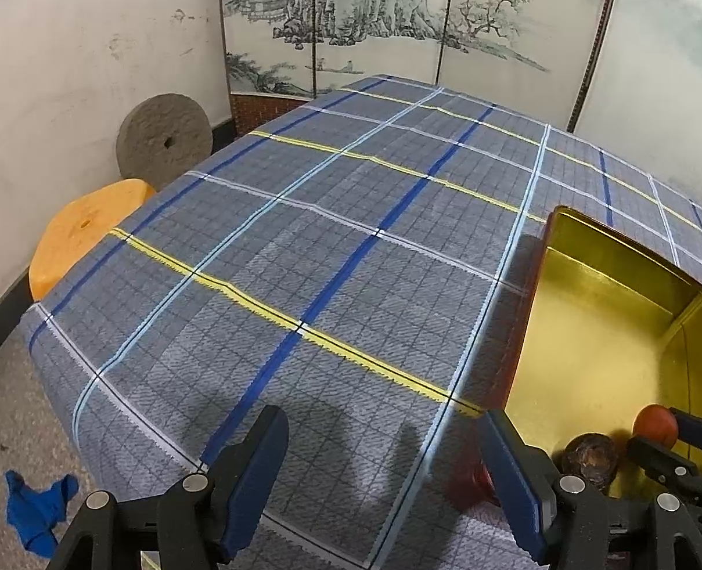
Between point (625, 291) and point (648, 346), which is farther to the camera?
point (625, 291)

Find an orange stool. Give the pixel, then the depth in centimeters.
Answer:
(85, 227), 56.8 centimeters

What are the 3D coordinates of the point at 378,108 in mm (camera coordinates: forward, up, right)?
(484, 264, 37)

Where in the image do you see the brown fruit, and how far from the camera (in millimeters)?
(591,457), 140 millimeters

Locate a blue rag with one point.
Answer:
(35, 509)

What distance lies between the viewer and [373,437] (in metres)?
0.177

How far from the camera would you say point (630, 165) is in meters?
0.453

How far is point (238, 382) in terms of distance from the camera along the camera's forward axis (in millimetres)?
198

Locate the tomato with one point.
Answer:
[655,426]

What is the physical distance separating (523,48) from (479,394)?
0.971m

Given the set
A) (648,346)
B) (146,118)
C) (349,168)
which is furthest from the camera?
(146,118)

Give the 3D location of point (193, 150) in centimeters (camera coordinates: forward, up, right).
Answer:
(141.2, 61.1, -71.0)

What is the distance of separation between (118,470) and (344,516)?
0.135 meters

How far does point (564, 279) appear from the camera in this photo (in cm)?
25.5

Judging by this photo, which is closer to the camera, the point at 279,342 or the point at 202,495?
the point at 202,495

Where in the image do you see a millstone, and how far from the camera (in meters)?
(166, 137), 1.269 meters

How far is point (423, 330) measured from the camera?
22.4 centimetres

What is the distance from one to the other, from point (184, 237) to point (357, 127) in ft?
0.871

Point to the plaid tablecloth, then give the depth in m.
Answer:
(323, 251), 0.272 m

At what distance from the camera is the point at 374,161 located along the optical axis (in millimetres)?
370

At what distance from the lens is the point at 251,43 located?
1238 mm

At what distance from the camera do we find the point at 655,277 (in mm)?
226

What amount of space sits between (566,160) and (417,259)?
1.102ft
